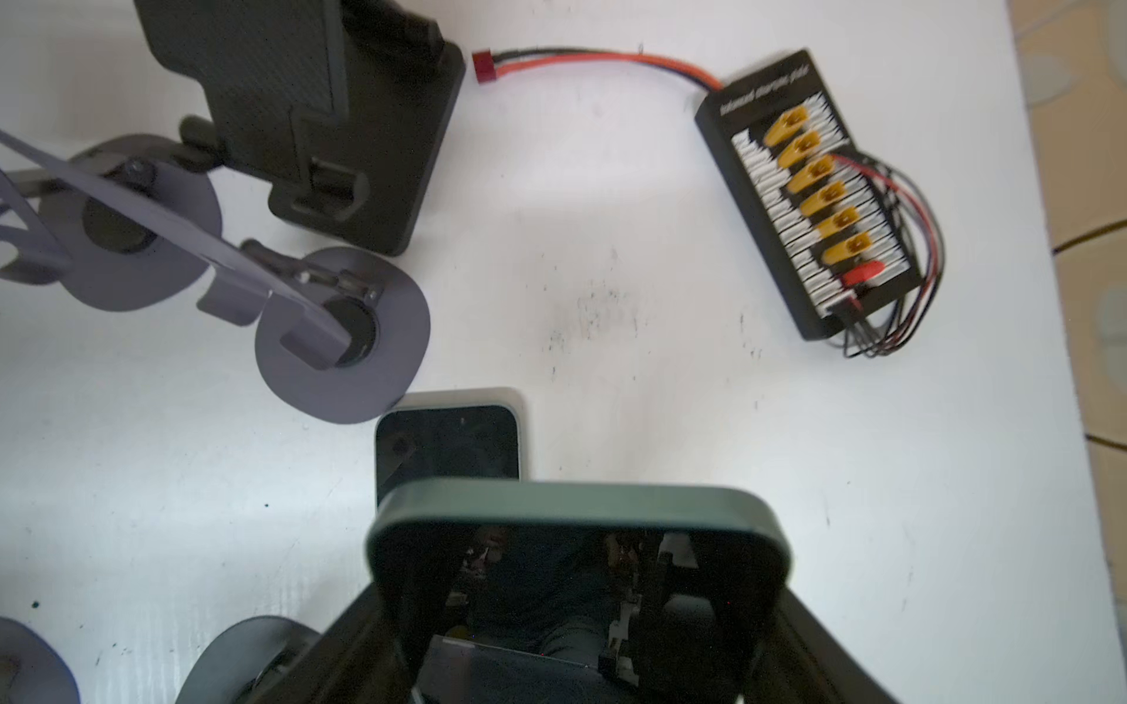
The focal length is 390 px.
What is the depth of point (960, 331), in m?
0.241
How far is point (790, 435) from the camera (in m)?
0.226
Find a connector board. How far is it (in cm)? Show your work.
Location: (823, 226)
Edge pixels: (749, 75), (867, 314)
Span in the image = √((867 - 749)² + (314 - 75)²) = 267 px
True span ≈ 14.2 cm
Distance from the camera = focal length · true span / span in the image = 390 · 14.2 / 267 = 20.7 cm
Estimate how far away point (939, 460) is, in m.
0.232
